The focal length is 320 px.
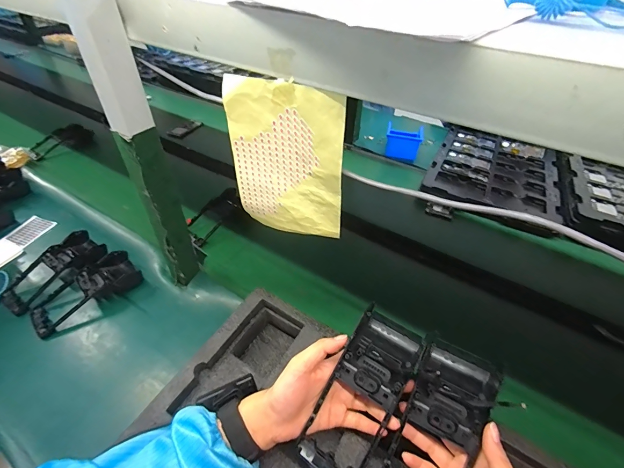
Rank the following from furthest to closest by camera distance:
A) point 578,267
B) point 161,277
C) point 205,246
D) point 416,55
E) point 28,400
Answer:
point 578,267 → point 205,246 → point 161,277 → point 28,400 → point 416,55

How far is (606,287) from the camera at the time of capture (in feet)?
2.529

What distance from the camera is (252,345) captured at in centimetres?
52.2

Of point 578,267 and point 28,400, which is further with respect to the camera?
point 578,267

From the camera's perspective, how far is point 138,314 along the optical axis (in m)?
0.577

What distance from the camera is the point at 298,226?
39.4cm

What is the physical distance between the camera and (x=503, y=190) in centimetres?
86.2

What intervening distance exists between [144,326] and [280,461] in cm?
32.9

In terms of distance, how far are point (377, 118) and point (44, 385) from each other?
133.7 cm

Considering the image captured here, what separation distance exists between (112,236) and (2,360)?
0.272 metres

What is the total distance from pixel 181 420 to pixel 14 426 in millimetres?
328

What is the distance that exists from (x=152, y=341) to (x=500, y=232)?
2.734 feet

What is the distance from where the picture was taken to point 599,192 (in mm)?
813

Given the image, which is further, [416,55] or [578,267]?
[578,267]

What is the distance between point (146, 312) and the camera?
1.905 ft

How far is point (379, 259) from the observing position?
29.28 inches

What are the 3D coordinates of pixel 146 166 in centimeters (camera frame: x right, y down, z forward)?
(-23.3, -9.5, 45.8)

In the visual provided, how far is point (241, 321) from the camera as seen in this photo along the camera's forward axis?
48.3 centimetres

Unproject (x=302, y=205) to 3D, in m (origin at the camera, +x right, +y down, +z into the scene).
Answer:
(-0.011, -0.033, 0.373)

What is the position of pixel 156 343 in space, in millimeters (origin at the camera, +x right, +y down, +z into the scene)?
(-261, 184, 545)

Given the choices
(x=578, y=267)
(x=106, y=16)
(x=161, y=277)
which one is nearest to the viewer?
(x=106, y=16)

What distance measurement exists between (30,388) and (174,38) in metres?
0.543
